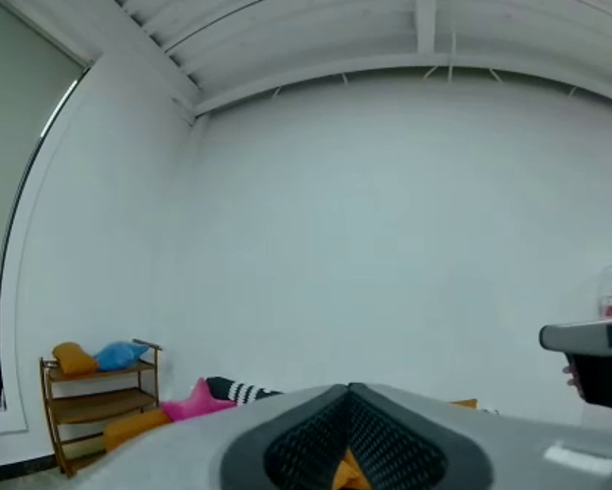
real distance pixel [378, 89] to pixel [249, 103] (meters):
1.10
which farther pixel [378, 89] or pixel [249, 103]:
pixel [249, 103]
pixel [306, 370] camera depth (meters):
1.04
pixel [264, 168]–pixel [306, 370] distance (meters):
1.30
